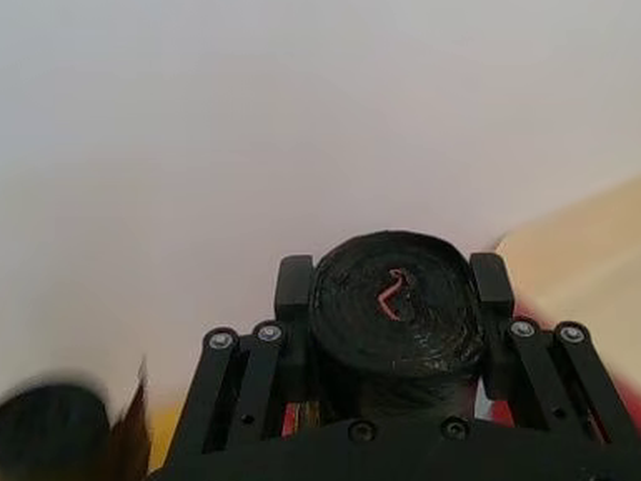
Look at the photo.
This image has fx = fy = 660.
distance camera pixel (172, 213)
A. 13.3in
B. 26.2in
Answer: A
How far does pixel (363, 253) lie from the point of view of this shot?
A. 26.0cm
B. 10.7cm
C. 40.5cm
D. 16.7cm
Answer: D
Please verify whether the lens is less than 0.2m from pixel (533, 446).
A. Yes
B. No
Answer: A
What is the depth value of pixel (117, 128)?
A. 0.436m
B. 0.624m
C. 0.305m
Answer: C
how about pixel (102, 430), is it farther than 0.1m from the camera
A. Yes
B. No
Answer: A
